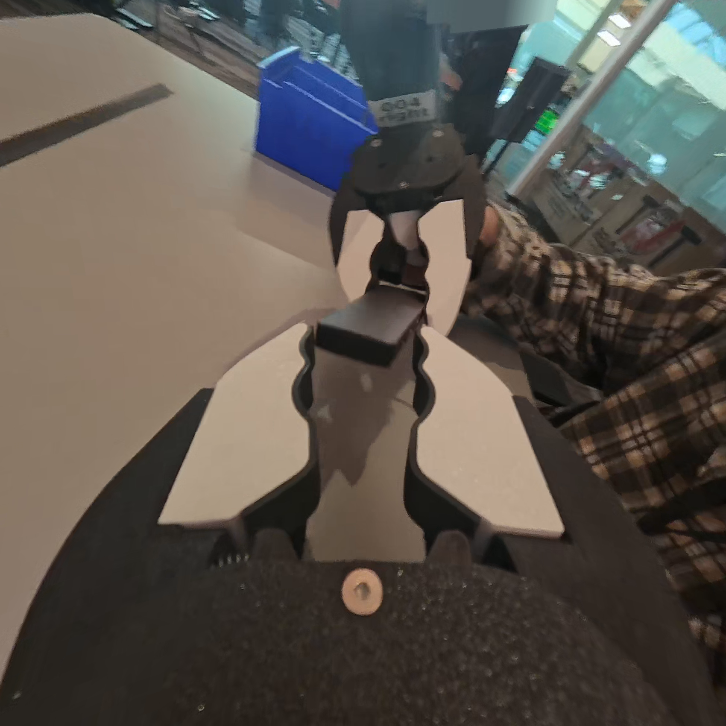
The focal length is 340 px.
(1) Estimate how far the blue bin at (311, 140) lies from the pale table at (89, 256) in the physical scene.
Solution: About 13.2 inches.
(2) distance camera point (156, 231)
Solution: About 12.7 inches.
(3) camera to the blue bin at (311, 140) distance pls
Solution: About 18.7 inches.
(4) How far away from the viewer does point (128, 421) sit?
Solution: About 8.7 inches.
